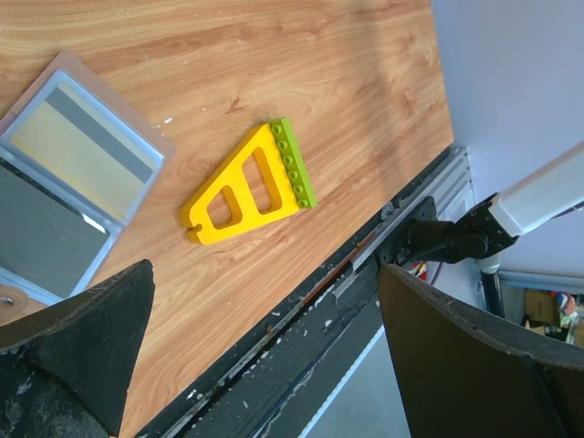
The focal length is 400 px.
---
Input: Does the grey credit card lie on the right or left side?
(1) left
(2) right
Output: 1
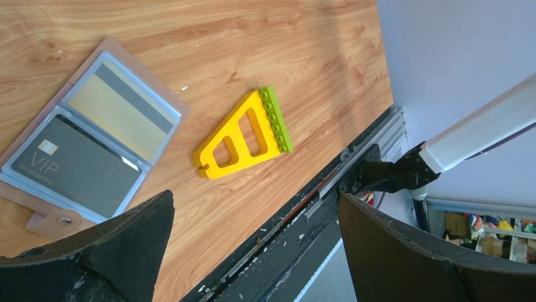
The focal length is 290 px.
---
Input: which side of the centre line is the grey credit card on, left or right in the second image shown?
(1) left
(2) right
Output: 1
